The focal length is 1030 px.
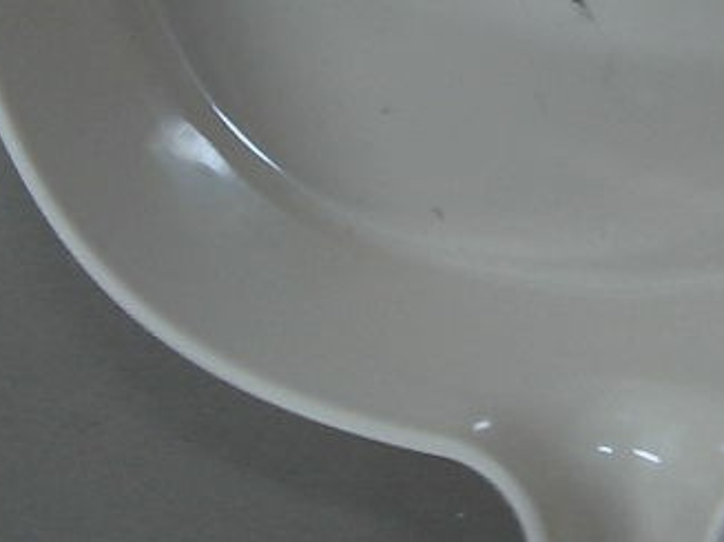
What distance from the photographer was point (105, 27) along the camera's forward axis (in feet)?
0.702

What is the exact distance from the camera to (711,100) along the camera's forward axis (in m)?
0.193

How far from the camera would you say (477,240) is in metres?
0.204

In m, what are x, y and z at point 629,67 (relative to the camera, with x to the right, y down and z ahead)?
(0.052, -0.040, 0.195)

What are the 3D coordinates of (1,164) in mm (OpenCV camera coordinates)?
(-77, -23, 235)

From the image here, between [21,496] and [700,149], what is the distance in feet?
0.551

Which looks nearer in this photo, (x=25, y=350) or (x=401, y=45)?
(x=401, y=45)

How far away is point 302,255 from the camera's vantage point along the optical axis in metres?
0.207

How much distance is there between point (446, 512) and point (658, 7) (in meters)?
0.114

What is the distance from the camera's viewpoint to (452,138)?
0.669ft

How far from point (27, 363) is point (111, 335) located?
0.021 meters

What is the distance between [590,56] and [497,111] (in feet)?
0.069

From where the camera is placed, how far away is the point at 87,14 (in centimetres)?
21.3

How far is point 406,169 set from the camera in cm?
20.6

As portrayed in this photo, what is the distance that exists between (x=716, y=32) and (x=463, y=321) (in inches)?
2.92

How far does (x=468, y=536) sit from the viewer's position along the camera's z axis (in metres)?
0.222

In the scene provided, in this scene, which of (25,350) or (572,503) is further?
(25,350)

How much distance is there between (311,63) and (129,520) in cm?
11.0

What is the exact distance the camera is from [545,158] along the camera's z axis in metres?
0.201

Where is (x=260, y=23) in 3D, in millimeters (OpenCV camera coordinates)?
(-20, -50, 210)
